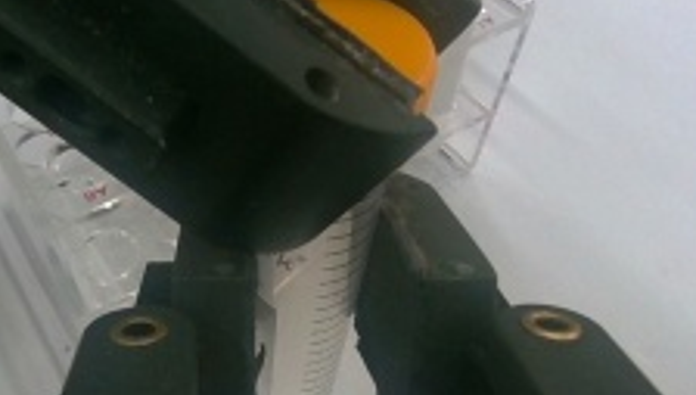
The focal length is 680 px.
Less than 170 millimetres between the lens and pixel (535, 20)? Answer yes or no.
no
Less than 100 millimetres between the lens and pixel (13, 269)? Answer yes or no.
no
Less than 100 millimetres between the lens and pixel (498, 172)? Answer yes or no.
no
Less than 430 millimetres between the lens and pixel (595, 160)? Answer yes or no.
yes
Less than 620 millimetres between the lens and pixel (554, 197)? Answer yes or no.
yes
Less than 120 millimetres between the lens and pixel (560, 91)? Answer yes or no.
no
